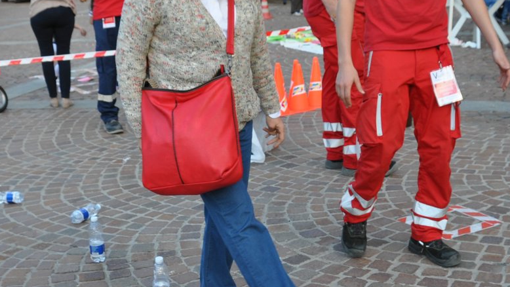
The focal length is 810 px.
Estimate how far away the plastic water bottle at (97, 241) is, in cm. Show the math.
Edges: (94, 214), (98, 263)
Real span: about 29.0 cm
Apparent span = sqrt((98 - 94)^2 + (263 - 214)^2) = 49 px
Distance = focal length * real span / apparent span = 810 * 29.0 / 49 = 479.4 cm
